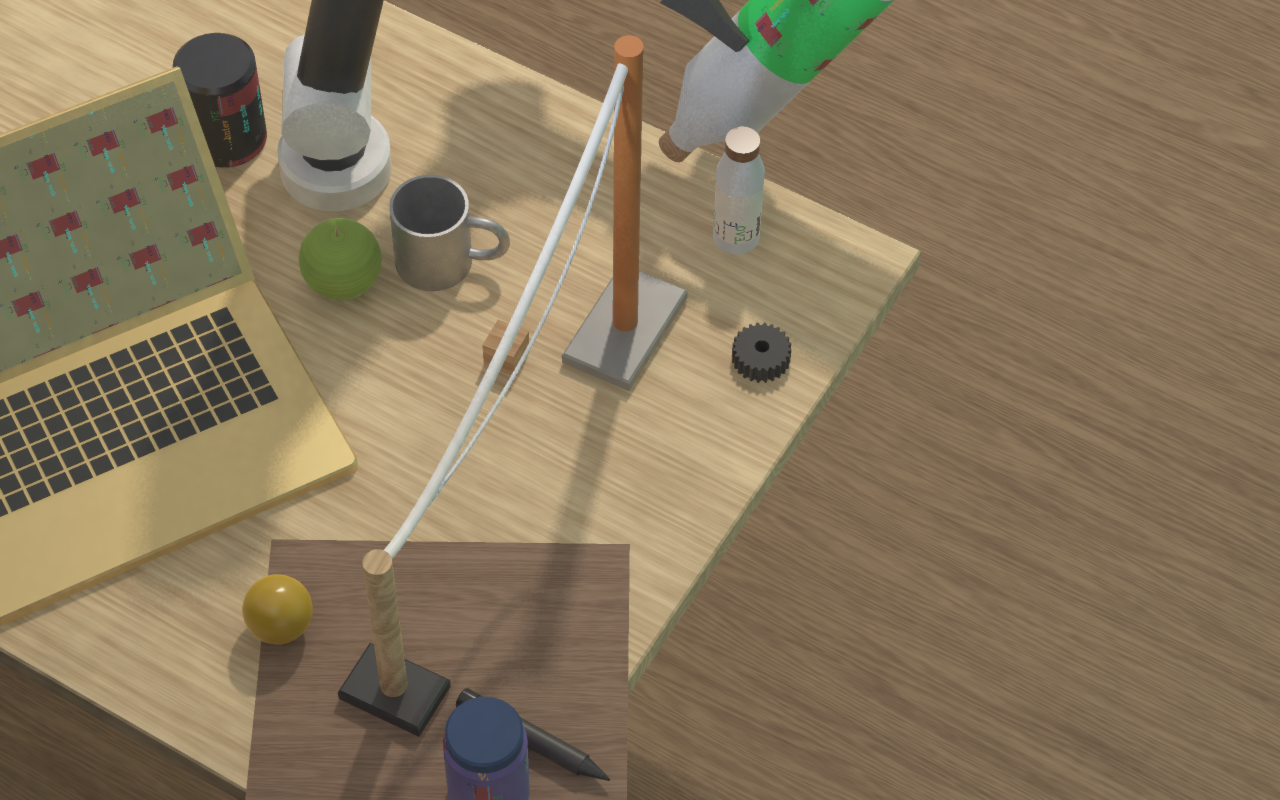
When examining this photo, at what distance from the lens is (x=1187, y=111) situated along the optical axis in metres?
3.318

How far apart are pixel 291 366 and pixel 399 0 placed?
1.183 metres

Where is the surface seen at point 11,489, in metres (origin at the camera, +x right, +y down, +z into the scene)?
(-0.529, 0.075, 2.249)

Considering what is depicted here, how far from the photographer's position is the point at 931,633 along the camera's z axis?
9.499 ft

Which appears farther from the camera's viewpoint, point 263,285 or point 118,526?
point 263,285

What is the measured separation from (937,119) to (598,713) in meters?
1.362

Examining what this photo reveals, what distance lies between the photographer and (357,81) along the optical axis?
233.2cm

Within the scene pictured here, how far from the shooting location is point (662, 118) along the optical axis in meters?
3.301

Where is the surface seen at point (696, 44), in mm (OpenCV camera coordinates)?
(71, -449, 3370)

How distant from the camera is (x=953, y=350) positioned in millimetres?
3108

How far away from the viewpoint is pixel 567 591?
7.265ft

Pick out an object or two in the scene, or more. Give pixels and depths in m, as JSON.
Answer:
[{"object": "gear", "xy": [761, 352], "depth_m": 2.331}, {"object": "jar", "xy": [486, 752], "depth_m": 2.009}]

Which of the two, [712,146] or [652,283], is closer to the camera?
[652,283]

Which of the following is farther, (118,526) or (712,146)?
(712,146)

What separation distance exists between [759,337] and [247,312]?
452mm

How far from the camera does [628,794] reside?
109.55 inches

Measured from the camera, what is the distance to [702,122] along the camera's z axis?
7.746 ft

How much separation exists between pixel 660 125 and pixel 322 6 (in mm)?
1081
